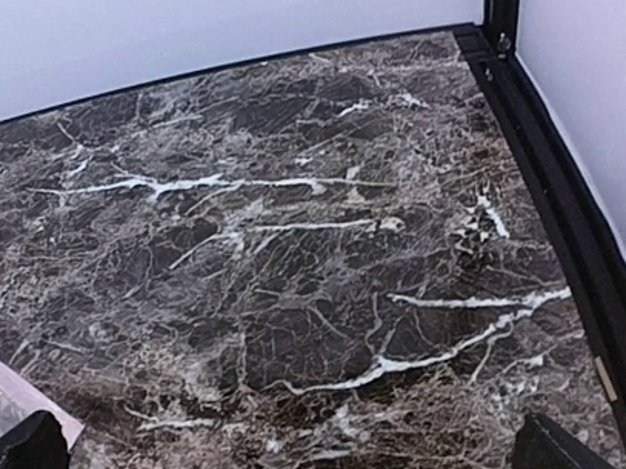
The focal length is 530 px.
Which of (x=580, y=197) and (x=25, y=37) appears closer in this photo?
(x=580, y=197)

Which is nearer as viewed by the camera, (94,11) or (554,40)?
(554,40)

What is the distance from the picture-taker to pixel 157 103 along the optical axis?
48.2cm

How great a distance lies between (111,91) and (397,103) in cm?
31.2

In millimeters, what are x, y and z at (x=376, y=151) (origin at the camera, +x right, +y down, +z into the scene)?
(49, -64, 402)

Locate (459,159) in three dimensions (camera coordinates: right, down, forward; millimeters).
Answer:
(111, -56, 386)

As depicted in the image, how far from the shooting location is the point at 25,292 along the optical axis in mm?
373

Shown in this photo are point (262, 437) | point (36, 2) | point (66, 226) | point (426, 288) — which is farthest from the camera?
point (36, 2)

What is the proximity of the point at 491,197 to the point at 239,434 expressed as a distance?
0.231m

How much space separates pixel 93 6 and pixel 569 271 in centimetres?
47.8

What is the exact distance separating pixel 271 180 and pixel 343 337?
14.3 cm

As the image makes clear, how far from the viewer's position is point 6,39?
465 millimetres

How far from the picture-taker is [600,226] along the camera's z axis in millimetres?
347

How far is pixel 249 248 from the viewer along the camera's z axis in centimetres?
36.8

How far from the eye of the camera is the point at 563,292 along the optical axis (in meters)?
0.309

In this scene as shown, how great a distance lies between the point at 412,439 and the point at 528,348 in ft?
0.285

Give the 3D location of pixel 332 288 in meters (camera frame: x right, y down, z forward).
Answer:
(0.013, 0.035, 0.339)

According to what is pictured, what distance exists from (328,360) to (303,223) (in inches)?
4.14

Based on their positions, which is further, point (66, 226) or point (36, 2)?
point (36, 2)

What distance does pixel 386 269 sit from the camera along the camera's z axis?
1.121 ft

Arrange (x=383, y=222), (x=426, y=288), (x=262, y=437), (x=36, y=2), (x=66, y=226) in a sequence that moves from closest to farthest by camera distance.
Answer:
(x=262, y=437), (x=426, y=288), (x=383, y=222), (x=66, y=226), (x=36, y=2)

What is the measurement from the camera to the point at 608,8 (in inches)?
12.21

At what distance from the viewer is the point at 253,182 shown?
0.403 metres
